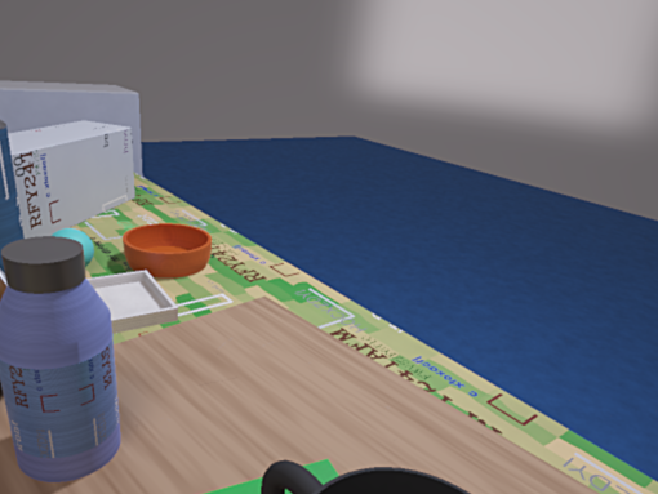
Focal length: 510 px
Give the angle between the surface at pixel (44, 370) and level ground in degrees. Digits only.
89
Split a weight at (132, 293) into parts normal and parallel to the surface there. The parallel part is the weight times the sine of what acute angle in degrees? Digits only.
0
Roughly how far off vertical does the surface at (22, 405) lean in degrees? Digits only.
0
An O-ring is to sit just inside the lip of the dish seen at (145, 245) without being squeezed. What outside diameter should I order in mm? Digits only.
71
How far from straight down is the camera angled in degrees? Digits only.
70
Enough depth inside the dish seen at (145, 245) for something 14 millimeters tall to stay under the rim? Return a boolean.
True
